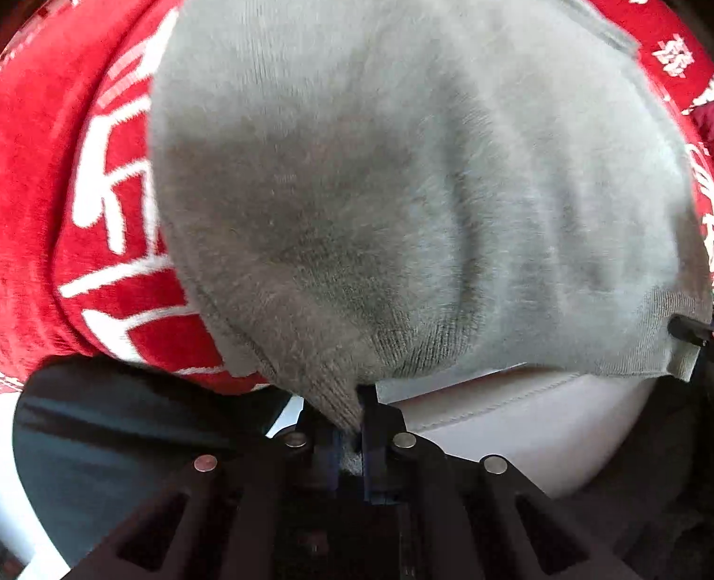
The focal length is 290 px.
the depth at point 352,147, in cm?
8.5 centimetres.
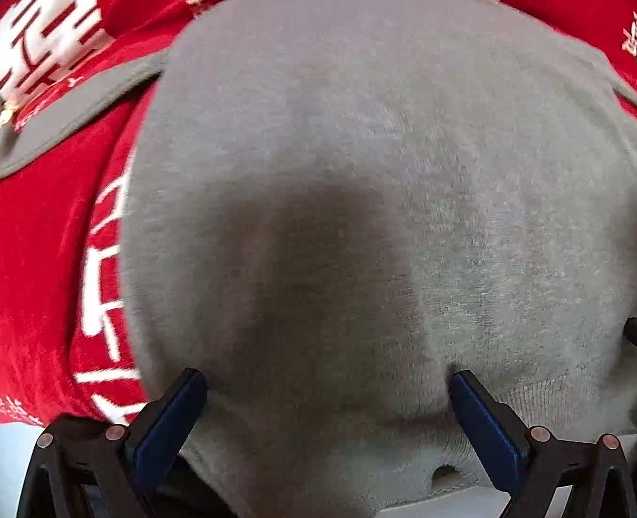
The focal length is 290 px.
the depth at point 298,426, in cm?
10.2 centimetres.
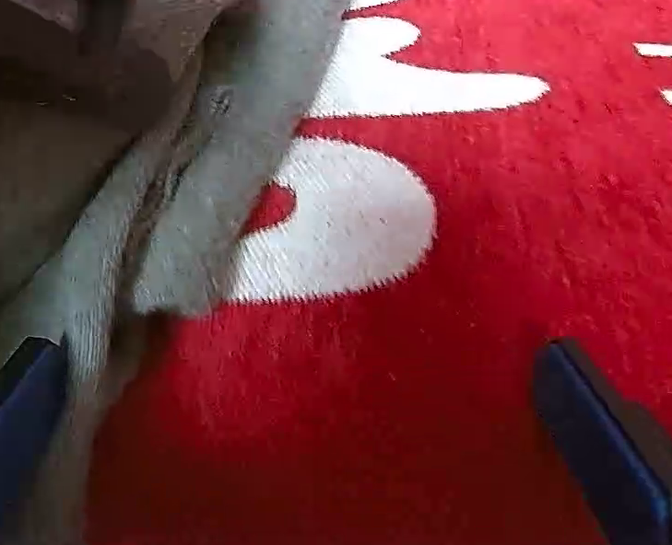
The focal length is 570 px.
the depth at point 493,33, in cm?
19.3 centimetres.
